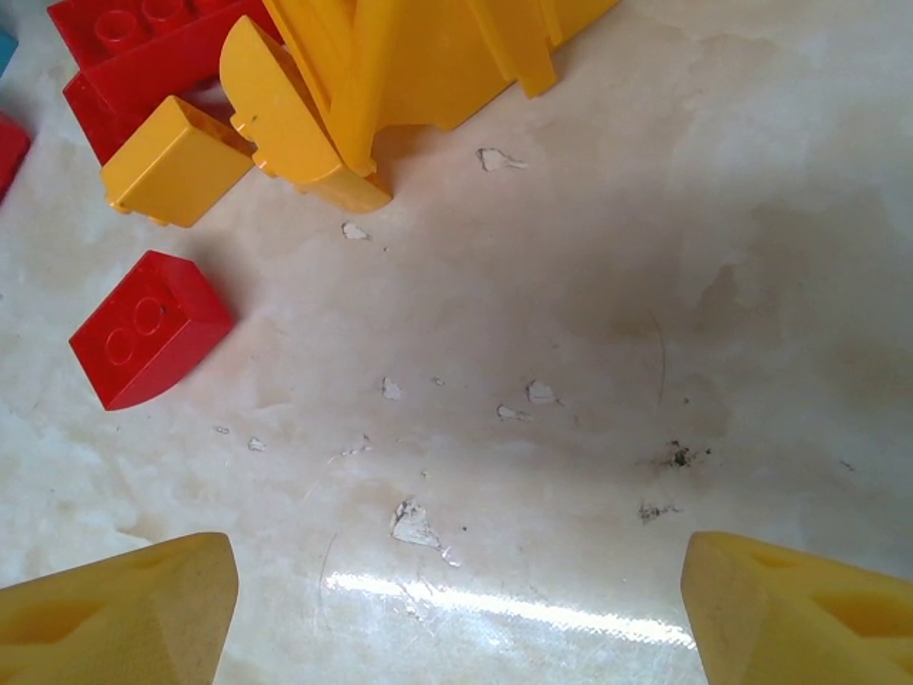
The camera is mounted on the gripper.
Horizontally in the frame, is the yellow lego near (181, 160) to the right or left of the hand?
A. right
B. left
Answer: B.
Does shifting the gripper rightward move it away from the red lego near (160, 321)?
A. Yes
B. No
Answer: A.
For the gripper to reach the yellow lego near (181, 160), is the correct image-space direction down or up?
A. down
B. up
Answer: B.
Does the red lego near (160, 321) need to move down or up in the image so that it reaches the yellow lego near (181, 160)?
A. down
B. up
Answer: B.
